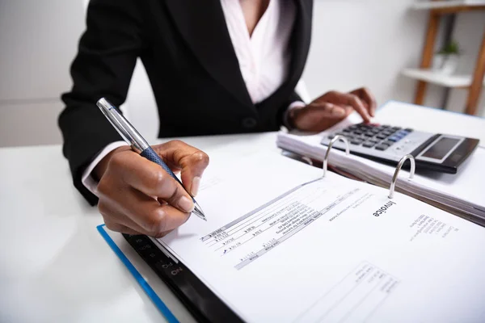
Measured across, the silver pen comes to 0.013 m.
The length of the calculator is about 0.172 m.
